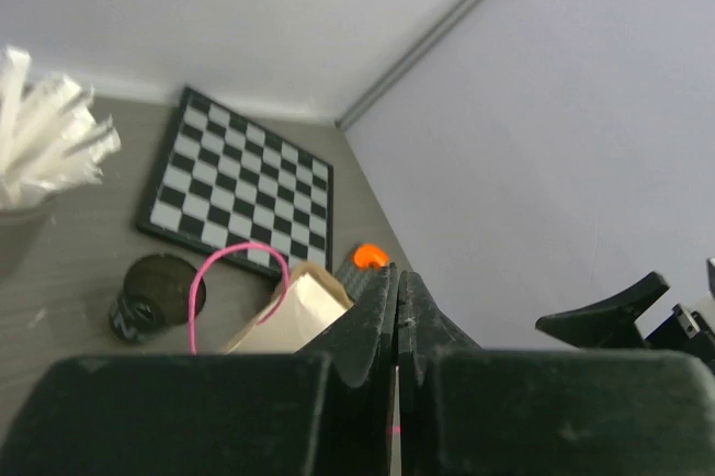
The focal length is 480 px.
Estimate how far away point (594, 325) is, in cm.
43.8
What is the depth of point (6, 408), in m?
0.45
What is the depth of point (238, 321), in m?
0.67
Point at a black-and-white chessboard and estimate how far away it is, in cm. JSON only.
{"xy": [240, 188], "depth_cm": 77.6}
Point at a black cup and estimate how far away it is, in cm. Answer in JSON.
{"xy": [149, 306], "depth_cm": 54.4}
